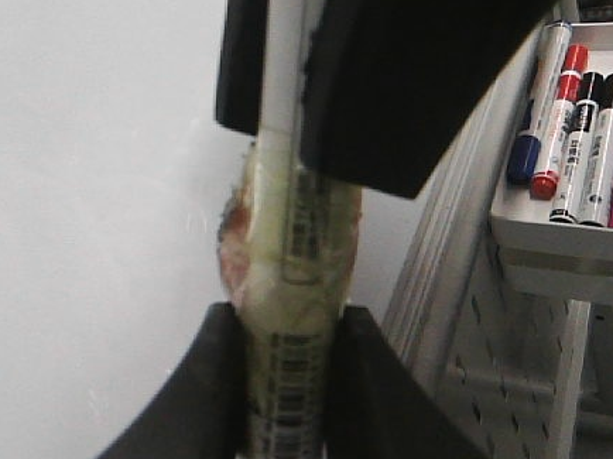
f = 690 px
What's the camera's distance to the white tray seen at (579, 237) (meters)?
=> 0.404 m
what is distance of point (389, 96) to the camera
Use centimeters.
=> 9.3 cm
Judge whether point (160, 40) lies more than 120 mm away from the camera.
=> yes
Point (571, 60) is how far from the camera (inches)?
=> 20.3 in
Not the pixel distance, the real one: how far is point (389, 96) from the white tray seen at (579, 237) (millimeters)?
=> 343 mm
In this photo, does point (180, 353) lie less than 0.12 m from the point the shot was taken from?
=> no
